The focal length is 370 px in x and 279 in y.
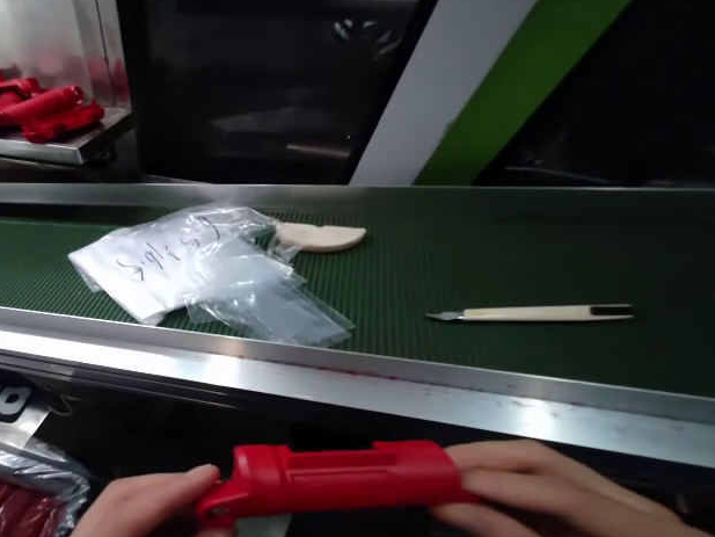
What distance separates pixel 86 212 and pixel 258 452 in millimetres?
565

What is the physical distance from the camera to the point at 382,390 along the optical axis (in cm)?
30.8

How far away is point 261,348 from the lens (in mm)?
311

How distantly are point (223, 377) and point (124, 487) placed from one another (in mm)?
170

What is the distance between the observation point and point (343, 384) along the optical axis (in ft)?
0.996

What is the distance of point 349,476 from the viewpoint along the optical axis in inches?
5.79

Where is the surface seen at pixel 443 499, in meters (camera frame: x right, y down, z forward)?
(0.037, 0.126, 0.163)

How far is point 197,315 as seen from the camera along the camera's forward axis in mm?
329

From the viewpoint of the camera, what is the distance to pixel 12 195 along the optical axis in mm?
495

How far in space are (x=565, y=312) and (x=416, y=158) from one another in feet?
1.026

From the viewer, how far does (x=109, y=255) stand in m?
0.379

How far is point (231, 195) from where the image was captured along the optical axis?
519mm

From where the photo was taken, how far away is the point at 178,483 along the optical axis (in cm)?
11.8

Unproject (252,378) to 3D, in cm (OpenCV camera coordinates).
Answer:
(-7.6, 11.7, 28.8)

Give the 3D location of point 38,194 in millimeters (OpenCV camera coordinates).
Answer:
(-503, -184, 506)

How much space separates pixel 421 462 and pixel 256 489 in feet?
0.234

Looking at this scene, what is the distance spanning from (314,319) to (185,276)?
0.486 ft
